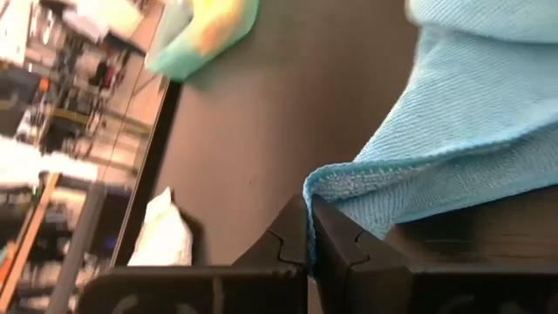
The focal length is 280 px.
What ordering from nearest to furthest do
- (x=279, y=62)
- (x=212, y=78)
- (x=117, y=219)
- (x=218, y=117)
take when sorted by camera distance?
(x=279, y=62)
(x=218, y=117)
(x=212, y=78)
(x=117, y=219)

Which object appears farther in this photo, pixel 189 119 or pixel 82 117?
pixel 82 117

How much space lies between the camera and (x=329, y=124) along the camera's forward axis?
24.1cm

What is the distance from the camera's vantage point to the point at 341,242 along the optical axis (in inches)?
2.69

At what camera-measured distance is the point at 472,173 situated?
13.6 centimetres

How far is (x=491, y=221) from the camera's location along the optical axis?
14.1 centimetres

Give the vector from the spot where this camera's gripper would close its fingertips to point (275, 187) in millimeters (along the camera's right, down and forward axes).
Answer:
(-16, 8, 155)

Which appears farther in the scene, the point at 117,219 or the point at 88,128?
the point at 88,128

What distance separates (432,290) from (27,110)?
3.09 m

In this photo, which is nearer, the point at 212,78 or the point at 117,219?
the point at 212,78

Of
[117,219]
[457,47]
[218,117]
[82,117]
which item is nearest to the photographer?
[457,47]

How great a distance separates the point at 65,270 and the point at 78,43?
2824 millimetres

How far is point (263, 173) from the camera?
28.4cm

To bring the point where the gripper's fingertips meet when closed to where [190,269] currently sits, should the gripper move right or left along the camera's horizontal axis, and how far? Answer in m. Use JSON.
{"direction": "left", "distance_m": 0.021}

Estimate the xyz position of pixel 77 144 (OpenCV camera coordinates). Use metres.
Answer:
(-1.987, -0.144, 2.720)

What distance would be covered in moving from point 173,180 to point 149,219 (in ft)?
0.22

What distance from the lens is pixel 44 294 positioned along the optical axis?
2278 millimetres

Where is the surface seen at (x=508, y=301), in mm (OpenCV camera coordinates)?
(30, 18, 36)

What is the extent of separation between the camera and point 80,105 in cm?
269.7

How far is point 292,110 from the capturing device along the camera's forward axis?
0.28 metres

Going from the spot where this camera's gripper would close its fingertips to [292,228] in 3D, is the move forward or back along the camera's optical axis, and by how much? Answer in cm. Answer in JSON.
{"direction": "back", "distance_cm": 3.4}

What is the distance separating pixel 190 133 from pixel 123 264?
0.24 meters

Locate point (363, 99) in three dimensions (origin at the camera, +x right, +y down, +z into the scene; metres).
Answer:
(0.065, -0.047, 0.224)

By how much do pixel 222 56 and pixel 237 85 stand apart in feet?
0.34

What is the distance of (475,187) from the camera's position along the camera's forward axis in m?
0.14

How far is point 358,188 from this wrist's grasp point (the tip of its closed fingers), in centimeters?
2.2

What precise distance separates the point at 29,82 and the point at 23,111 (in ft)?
0.80
